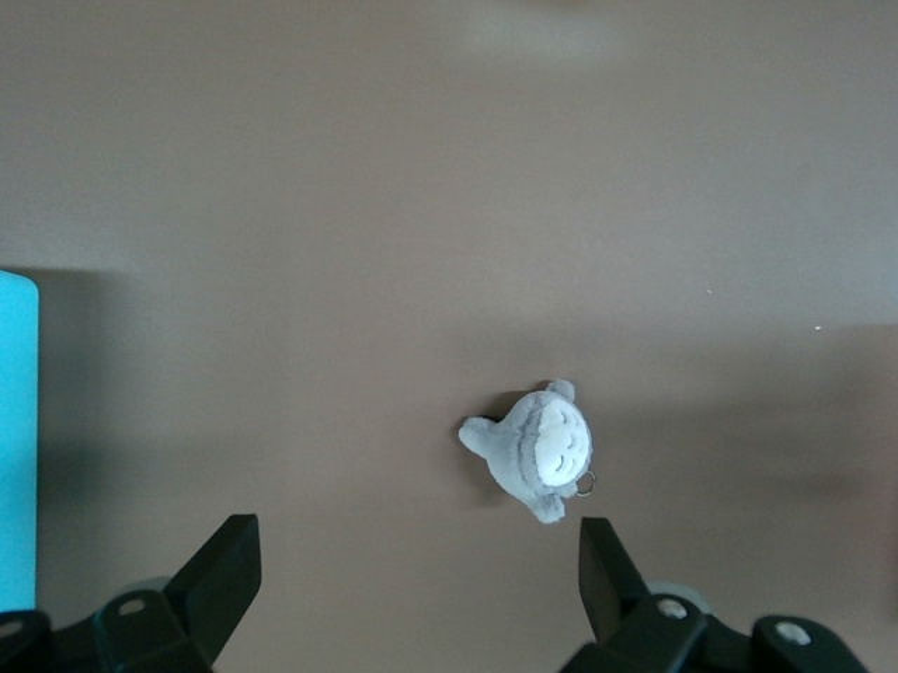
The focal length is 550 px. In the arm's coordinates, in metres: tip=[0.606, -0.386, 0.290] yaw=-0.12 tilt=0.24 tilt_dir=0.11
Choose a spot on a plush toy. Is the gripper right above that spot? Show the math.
Plush toy: at (533, 452)
Going straight down, the gripper lands at: (360, 407)
Error right in the picture ≈ 0.124 m
Error up in the picture ≈ -0.030 m
Picture right, in the arm's axes = (cos(yaw), sin(yaw)) = (cos(-0.12), sin(-0.12)) = (0.993, -0.120)
Picture up, in the arm's axes = (-sin(yaw), cos(yaw)) = (0.120, 0.993)
Move = error right × picture right + error up × picture up = 0.124 × (0.993, -0.120) + (-0.030) × (0.120, 0.993) = (0.120, -0.045) m
New position = tip + move = (0.606, -0.386) + (0.120, -0.045) = (0.726, -0.431) m
Distance to move = √(0.120² + (-0.045)²) = 0.128 m
Lined up (within 0.02 m)? 0.128 ≥ 0.02, so no
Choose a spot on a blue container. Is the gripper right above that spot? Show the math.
Blue container: at (16, 435)
Going straight down, the gripper lands at: (360, 407)
Error right in the picture ≈ -0.222 m
Error up in the picture ≈ 0.001 m
Picture right, in the arm's axes = (cos(yaw), sin(yaw)) = (cos(-0.12), sin(-0.12)) = (0.993, -0.120)
Picture up, in the arm's axes = (-sin(yaw), cos(yaw)) = (0.120, 0.993)
Move = error right × picture right + error up × picture up = -0.222 × (0.993, -0.120) + 0.001 × (0.120, 0.993) = (-0.220, 0.028) m
New position = tip + move = (0.606, -0.386) + (-0.220, 0.028) = (0.386, -0.358) m
Distance to move = √((-0.220)² + 0.028²) = 0.222 m
Lined up (within 0.02 m)? 0.222 ≥ 0.02, so no
